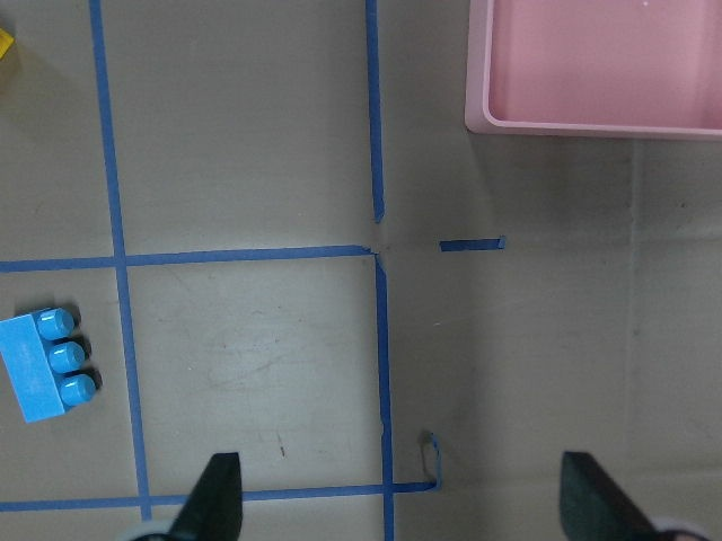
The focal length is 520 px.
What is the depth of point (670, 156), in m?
0.484
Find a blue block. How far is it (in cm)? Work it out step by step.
Position in the image: (47, 379)
Opposite edges: (31, 312), (64, 413)
Apparent size = √((64 - 31)² + (413 - 312)²) = 106 px
Physical size ≈ 9.5 cm
Depth = focal length × physical size / apparent size = 520 × 9.5 / 106 = 46.6 cm
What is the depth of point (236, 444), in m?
0.512
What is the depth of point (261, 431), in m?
0.511
